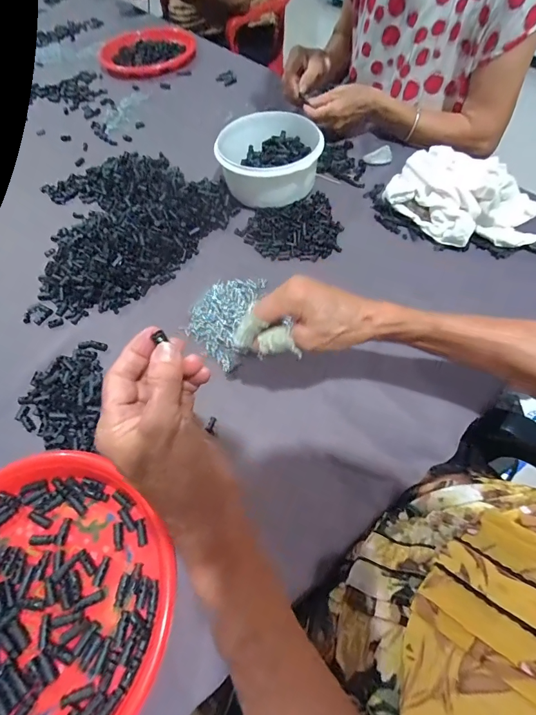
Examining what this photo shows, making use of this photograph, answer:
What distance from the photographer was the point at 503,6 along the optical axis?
0.492 m

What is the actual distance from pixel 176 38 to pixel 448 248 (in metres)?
0.894

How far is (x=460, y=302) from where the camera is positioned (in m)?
0.536

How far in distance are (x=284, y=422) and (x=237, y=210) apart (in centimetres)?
35.8

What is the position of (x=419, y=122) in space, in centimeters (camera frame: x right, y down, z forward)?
(25.2, -39.1, 61.9)

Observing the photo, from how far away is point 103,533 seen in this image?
359mm

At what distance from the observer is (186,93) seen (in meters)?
0.827

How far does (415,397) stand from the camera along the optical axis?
41.7cm

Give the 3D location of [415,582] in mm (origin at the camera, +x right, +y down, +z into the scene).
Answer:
(108, 165, 273)

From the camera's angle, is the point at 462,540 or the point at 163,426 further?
the point at 462,540

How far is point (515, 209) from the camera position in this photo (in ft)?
1.745

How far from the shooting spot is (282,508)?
1.227ft

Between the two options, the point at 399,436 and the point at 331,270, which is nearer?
the point at 399,436

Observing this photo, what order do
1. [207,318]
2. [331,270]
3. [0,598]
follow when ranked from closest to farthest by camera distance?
1. [0,598]
2. [207,318]
3. [331,270]

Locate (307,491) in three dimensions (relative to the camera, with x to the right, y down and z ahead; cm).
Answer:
(4.1, 13.8, 38.1)

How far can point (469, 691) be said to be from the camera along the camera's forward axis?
0.193 metres

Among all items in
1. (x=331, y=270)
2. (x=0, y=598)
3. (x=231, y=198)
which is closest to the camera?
(x=0, y=598)

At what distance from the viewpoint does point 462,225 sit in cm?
50.5

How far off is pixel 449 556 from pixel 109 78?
1117mm

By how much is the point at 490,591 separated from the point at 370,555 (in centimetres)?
10.1

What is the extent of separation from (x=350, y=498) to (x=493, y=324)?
0.689ft

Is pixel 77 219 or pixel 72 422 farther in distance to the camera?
pixel 77 219

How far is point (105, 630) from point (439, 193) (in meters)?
0.632
